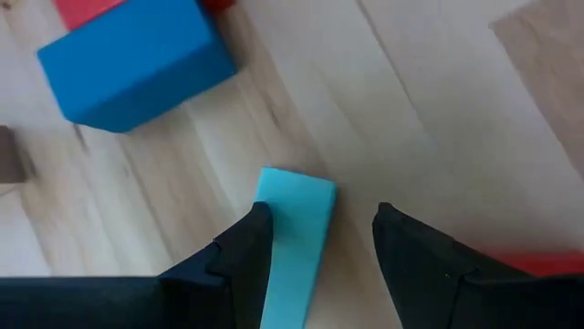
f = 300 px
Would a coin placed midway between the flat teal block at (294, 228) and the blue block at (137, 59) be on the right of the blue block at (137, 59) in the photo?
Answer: yes
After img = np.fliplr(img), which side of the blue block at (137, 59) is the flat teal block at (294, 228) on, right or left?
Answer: left
